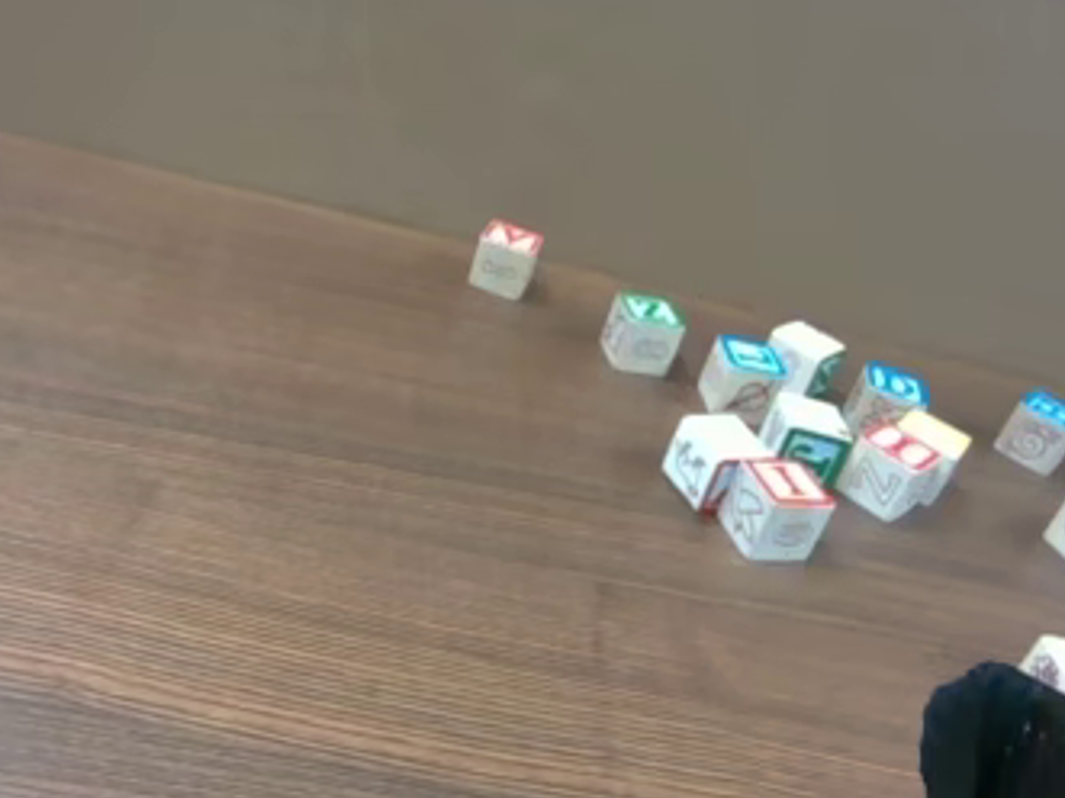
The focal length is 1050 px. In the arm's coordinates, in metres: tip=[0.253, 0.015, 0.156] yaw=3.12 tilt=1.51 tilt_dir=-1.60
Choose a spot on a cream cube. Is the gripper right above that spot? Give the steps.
Cream cube: at (715, 442)
Spot straight below the gripper: below the picture
Offset right in the picture: about 0.150 m
Offset up in the picture: about 0.300 m
Picture right, in the arm's axes = (cos(yaw), sin(yaw)) = (cos(3.12), sin(3.12)) = (-1.000, 0.022)
Picture up, in the arm's axes = (-sin(yaw), cos(yaw)) = (-0.022, -1.000)
Move = offset right * picture right + offset up * picture up = 0.150 * (-1.000, 0.022) + 0.300 * (-0.022, -1.000) = (-0.157, -0.297) m
Goal = tip + move = (0.253, 0.015) + (-0.157, -0.297) = (0.096, -0.282) m
Distance to move = sqrt((-0.157)^2 + (-0.297)^2) = 0.336 m
Lined up (within 0.02 m)? 0.336 >= 0.02, so no
